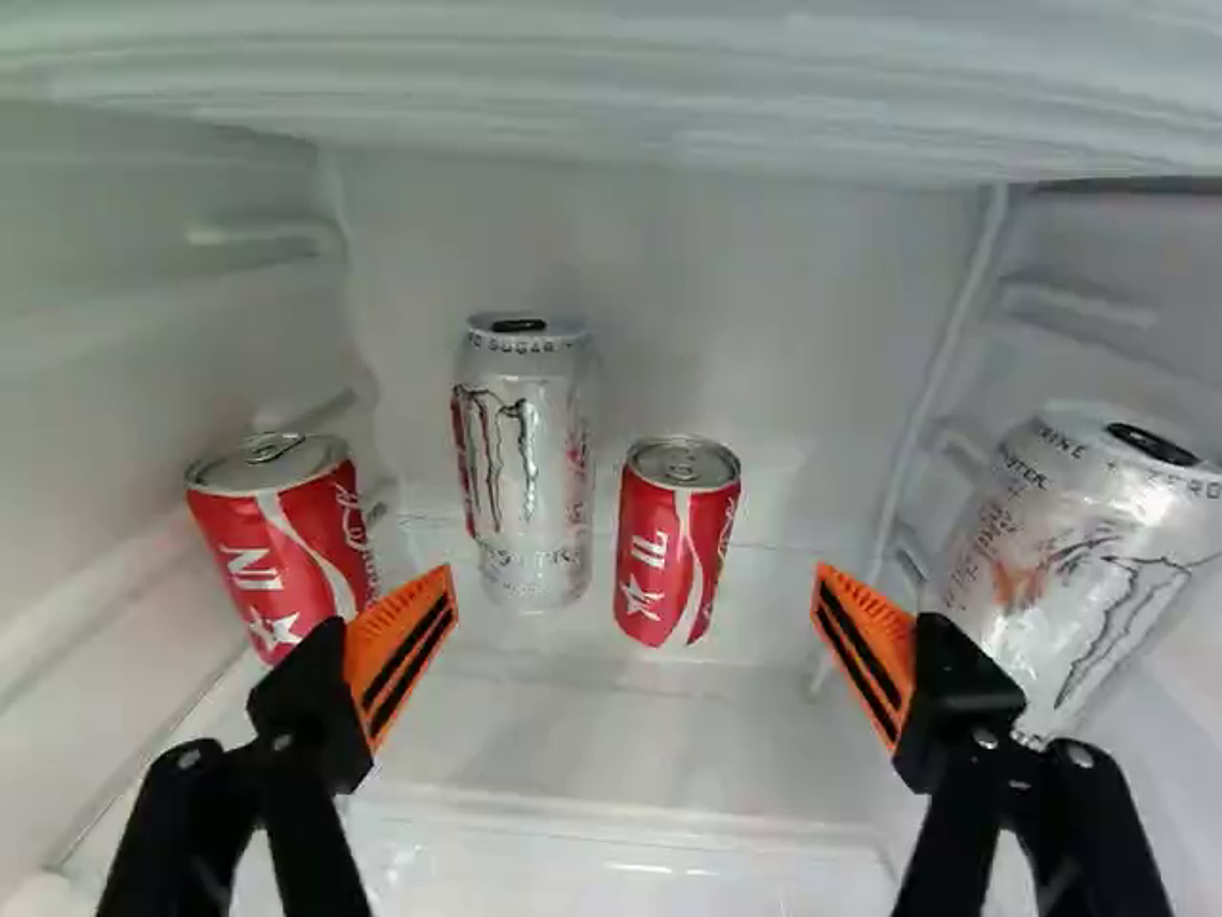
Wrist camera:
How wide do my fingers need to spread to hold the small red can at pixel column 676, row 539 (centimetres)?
Around 5.2 centimetres, I'd say.
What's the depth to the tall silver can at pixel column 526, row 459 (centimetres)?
Depth: 20.5 centimetres.
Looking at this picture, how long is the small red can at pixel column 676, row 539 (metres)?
Roughly 0.101 metres at its longest.
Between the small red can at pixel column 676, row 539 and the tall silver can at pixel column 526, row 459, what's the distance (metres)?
I get 0.077 metres.
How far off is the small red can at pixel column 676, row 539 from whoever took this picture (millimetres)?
About 206 millimetres from the camera.
